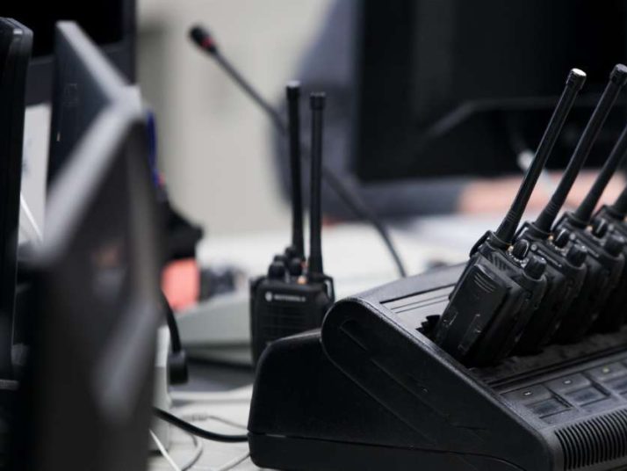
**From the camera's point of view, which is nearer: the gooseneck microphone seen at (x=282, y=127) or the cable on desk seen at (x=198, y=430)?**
The cable on desk.

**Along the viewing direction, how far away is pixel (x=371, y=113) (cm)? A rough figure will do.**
About 210 cm.

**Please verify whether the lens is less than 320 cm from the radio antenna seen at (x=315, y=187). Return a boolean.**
True

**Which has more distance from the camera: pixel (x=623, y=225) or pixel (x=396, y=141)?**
Pixel (x=396, y=141).

